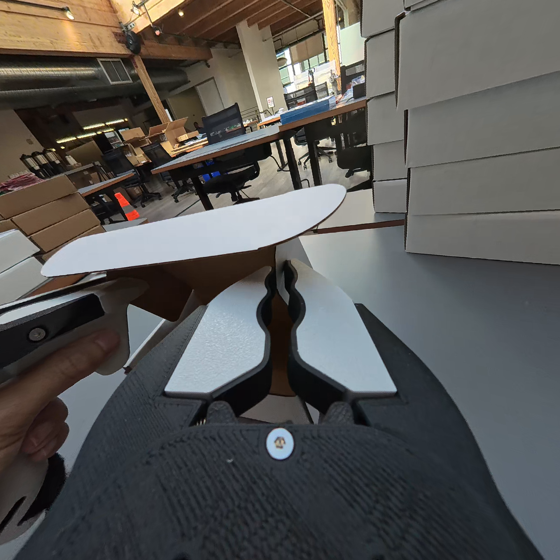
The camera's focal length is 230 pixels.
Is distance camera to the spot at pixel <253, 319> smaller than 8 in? Yep.
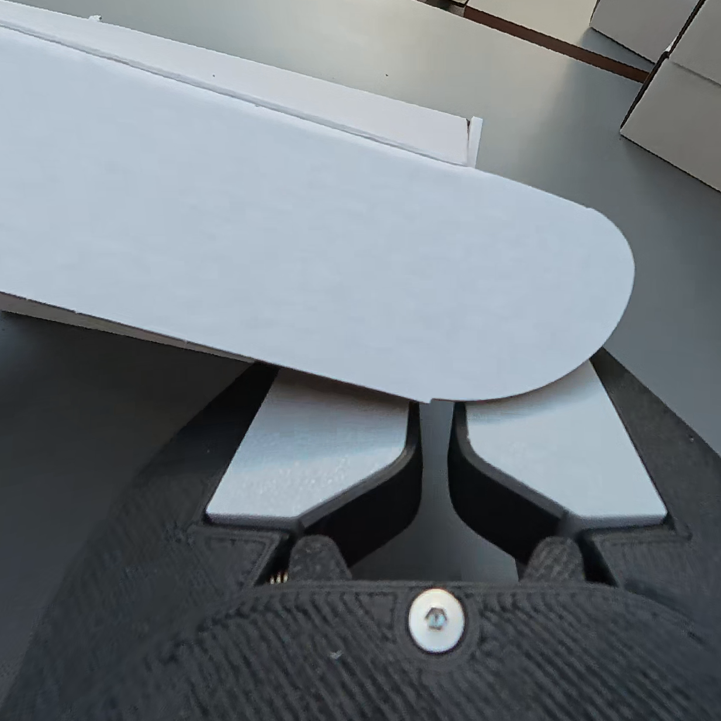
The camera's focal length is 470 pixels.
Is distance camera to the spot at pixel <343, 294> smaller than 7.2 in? Yep.
